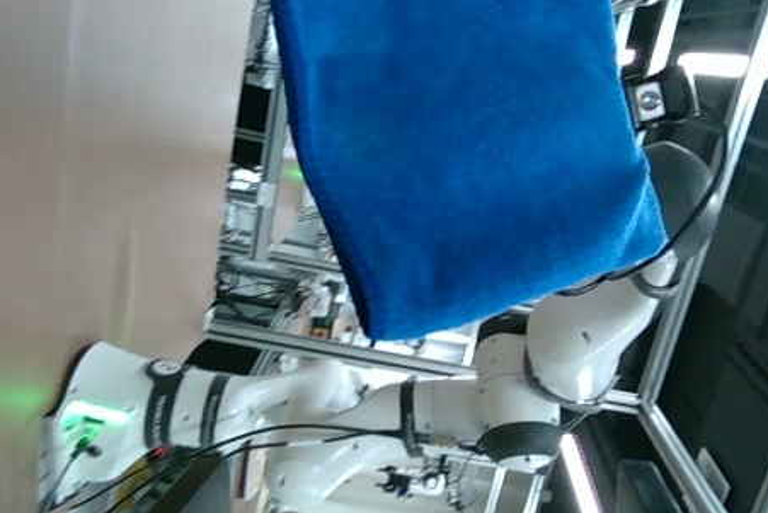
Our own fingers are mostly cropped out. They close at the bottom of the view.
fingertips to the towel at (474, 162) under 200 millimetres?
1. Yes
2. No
1

